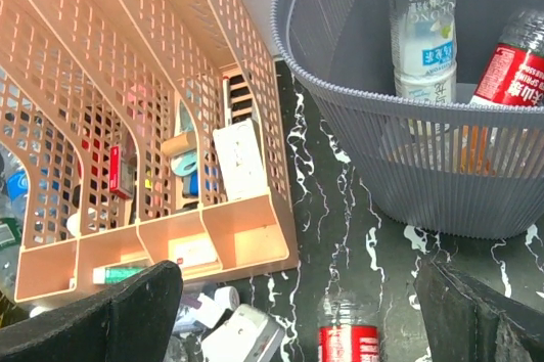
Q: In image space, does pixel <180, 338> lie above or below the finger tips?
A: below
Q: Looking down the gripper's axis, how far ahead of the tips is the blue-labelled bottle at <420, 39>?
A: 30.5 centimetres
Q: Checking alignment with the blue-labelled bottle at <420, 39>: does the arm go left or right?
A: right
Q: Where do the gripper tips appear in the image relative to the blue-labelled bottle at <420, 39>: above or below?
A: below
